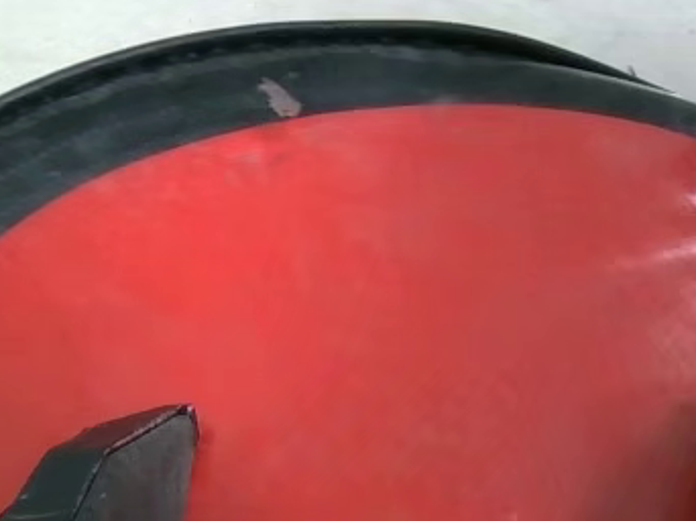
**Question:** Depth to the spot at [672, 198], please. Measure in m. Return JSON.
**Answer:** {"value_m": 0.123}

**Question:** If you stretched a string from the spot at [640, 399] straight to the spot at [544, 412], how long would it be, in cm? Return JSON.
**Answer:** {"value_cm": 1.3}

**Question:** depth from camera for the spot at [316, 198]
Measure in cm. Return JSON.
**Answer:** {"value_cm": 12.4}

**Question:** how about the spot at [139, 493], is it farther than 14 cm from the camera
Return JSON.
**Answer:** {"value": false}

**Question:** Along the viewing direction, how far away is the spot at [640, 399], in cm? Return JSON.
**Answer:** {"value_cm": 10.7}

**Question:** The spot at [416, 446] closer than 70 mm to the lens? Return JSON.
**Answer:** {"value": false}

